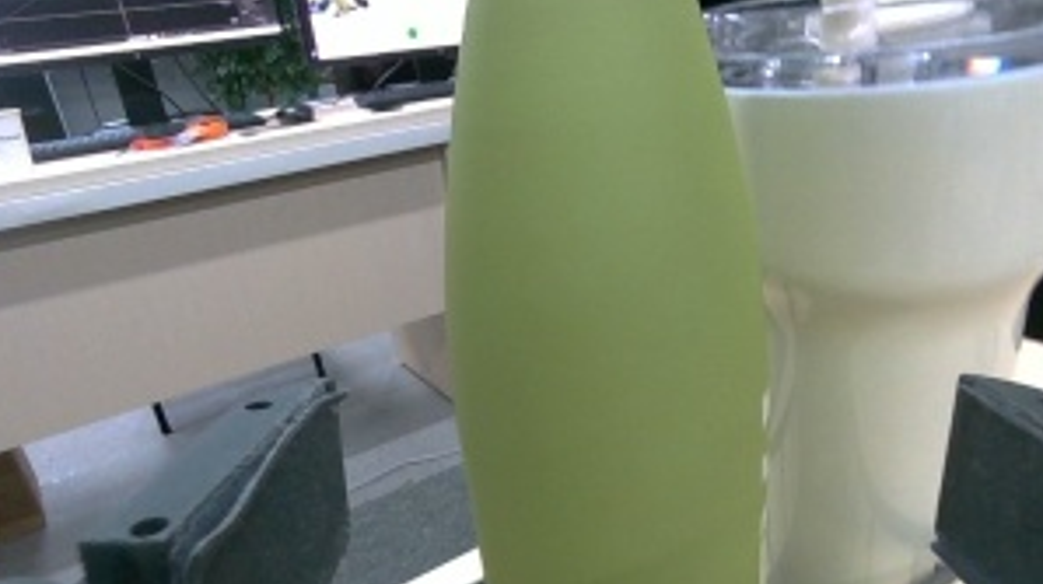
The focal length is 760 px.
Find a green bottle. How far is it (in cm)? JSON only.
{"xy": [603, 267], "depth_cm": 12.5}
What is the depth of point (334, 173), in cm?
140.0
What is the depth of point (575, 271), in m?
0.126
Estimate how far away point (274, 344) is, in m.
1.458
